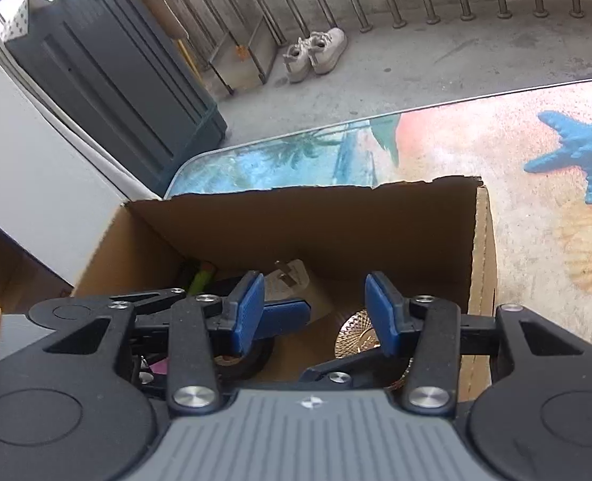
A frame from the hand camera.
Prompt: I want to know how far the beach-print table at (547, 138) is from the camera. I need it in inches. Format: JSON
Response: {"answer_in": 11.8}

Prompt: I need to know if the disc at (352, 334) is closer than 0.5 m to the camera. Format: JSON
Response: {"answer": true}

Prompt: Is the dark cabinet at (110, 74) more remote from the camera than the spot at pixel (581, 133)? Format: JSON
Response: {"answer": true}

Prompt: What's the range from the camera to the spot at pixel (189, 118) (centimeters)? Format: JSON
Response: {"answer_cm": 128.2}

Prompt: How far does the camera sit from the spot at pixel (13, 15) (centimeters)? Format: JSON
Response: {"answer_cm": 74.5}

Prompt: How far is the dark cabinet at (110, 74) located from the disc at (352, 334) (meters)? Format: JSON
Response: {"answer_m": 1.109}

